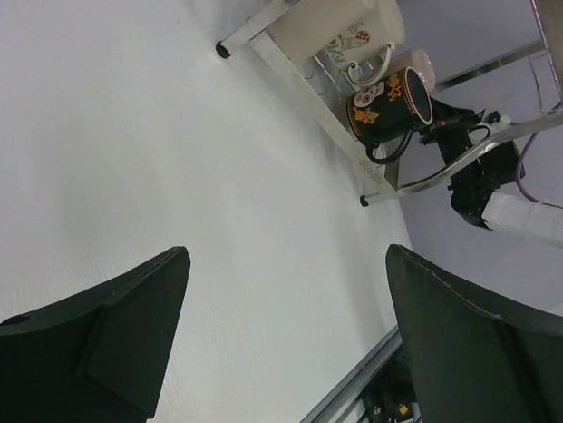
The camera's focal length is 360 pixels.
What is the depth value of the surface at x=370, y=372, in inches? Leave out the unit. 23.0
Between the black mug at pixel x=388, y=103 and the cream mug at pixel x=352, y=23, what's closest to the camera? cream mug
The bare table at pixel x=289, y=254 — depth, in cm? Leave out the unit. 50.8
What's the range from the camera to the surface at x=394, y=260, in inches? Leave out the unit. 5.3
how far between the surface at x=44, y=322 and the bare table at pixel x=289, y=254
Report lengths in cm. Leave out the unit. 44.1
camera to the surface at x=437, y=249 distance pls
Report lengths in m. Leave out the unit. 0.847
